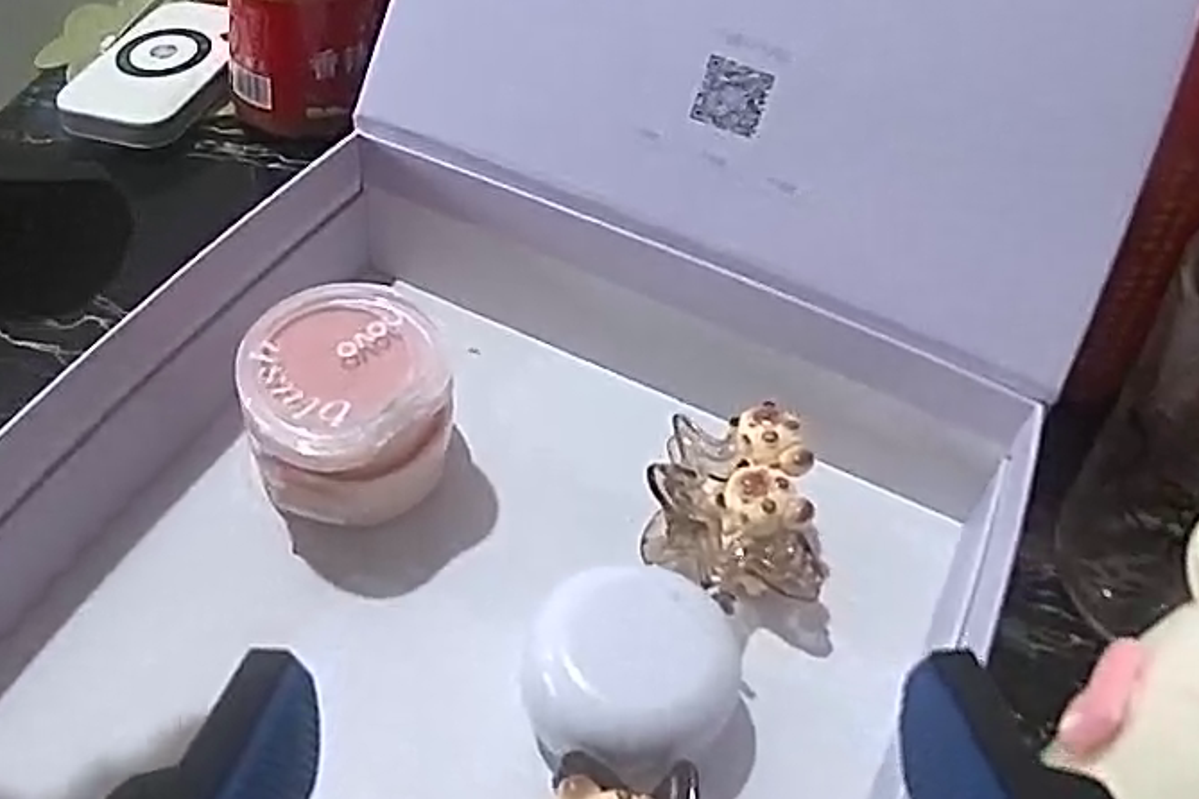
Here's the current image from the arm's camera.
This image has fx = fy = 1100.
To get to the white round compact at pixel column 631, row 652 in this view, which way must the blush compact at pixel column 343, row 369 slide, left or right?
(1) right
(2) left
Answer:
1
Is the blush compact at pixel column 343, row 369 broader than 4 cm?
(1) No
(2) Yes
Answer:
2
With the gripper camera view in mind, would the white round compact at pixel column 631, row 652 be wider than 2 cm?
(1) Yes
(2) No
Answer:
1
Is the white round compact at pixel column 631, row 652 down or up from the blush compact at pixel column 343, row 369 as it appears in the image?
(1) down
(2) up
Answer:
1
